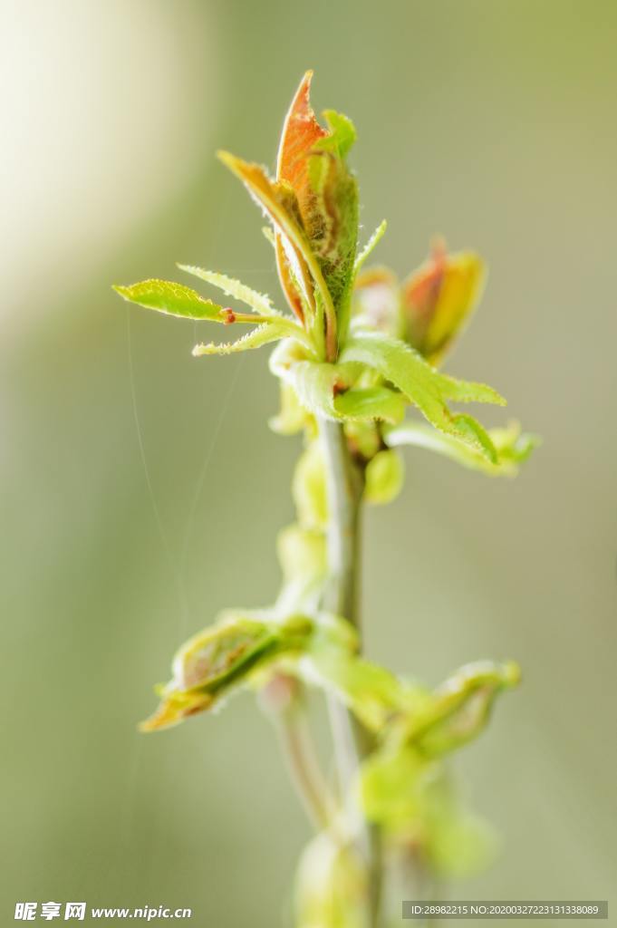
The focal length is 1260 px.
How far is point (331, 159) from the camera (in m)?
0.090
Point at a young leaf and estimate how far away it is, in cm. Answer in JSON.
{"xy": [323, 197], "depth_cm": 9.1}
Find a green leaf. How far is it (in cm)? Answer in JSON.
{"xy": [224, 662], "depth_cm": 10.3}
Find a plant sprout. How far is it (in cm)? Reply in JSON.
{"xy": [349, 468], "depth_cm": 10.5}
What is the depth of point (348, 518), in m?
0.107
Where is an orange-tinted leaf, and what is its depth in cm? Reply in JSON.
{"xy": [299, 143], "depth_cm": 9.0}
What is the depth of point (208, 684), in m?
0.102
